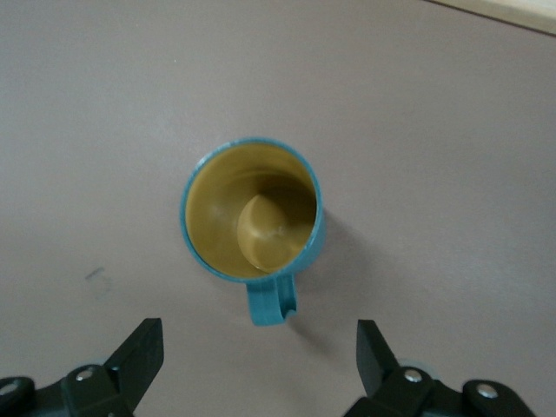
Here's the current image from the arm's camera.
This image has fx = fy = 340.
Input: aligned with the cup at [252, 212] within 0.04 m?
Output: no
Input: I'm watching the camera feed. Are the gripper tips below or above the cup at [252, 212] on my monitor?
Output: Below.
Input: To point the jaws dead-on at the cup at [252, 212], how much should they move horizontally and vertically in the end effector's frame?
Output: Left by 1 in, up by 2 in.
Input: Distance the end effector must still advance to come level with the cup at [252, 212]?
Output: Approx. 5 in.
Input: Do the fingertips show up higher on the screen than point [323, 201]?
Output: No.
